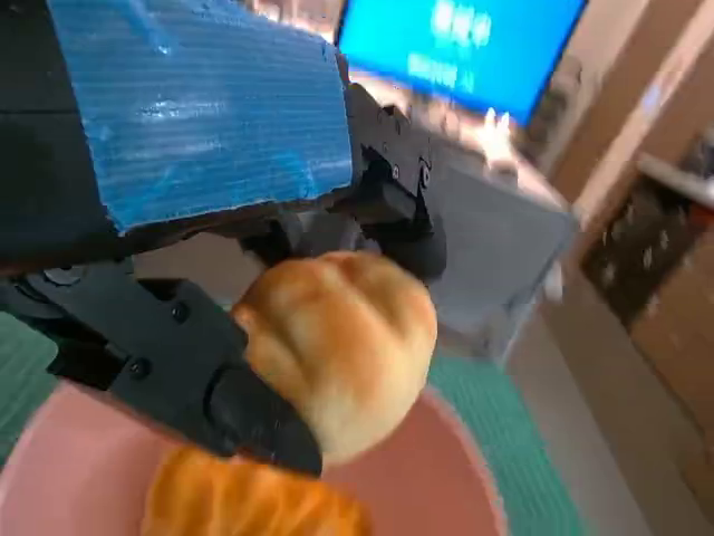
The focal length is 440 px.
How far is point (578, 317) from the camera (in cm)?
233.7
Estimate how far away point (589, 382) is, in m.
1.810
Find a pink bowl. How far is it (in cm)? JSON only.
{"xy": [80, 468], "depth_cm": 17.7}
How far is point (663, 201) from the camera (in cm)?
230.7
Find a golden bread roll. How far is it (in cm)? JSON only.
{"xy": [202, 494], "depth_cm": 19.0}
